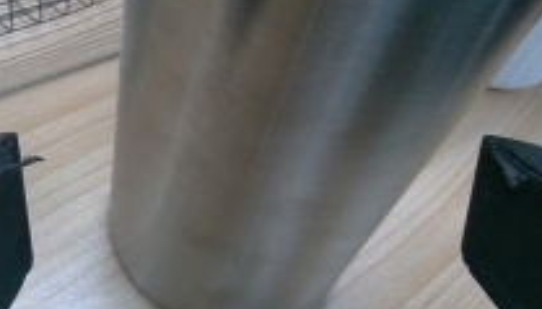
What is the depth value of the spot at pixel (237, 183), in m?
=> 0.126 meters
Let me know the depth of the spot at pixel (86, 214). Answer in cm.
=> 19.7 centimeters
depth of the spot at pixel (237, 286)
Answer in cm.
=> 15.8 centimeters
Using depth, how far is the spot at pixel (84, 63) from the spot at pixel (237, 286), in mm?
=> 137 millimeters
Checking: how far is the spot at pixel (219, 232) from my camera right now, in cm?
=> 14.0 centimeters
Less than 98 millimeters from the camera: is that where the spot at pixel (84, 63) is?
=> no
